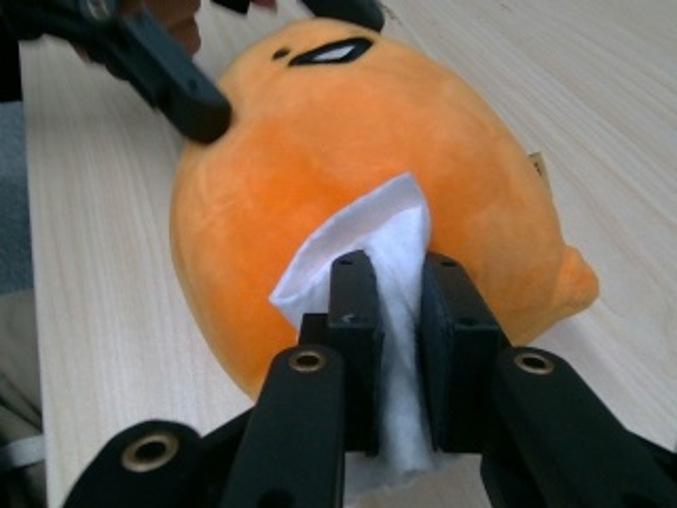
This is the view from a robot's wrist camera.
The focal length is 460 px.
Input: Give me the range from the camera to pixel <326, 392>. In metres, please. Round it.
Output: around 0.06 metres
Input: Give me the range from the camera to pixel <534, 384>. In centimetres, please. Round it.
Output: around 6 centimetres
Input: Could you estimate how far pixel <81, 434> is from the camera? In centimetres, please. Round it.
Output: around 17 centimetres
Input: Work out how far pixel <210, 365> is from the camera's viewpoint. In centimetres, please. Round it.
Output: around 19 centimetres
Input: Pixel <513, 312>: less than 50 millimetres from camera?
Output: no
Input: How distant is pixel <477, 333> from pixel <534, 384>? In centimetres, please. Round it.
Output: around 1 centimetre
